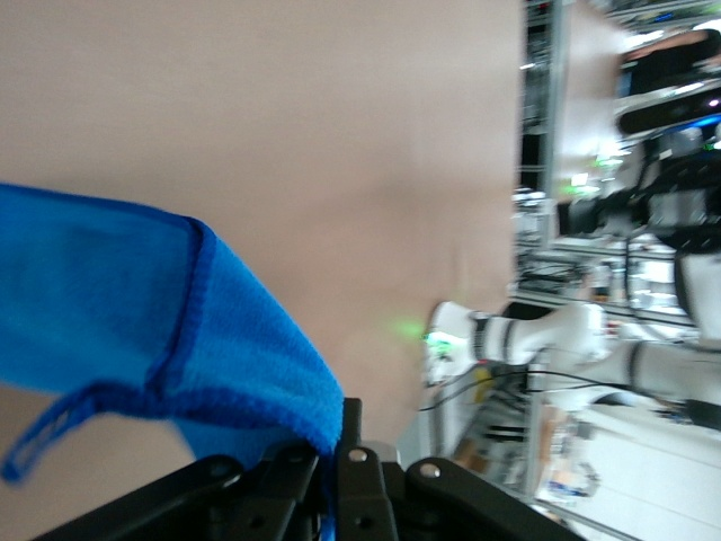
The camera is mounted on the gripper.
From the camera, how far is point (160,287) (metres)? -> Somewhere near 0.163 m.
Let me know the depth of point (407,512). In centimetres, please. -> 10.8 cm from the camera.
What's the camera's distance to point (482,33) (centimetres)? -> It's 114.6 cm away.
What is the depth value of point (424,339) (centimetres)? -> Looks like 110.8 cm.
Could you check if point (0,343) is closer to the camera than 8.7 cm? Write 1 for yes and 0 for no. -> 0
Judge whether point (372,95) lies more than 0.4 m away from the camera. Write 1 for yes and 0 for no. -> 1
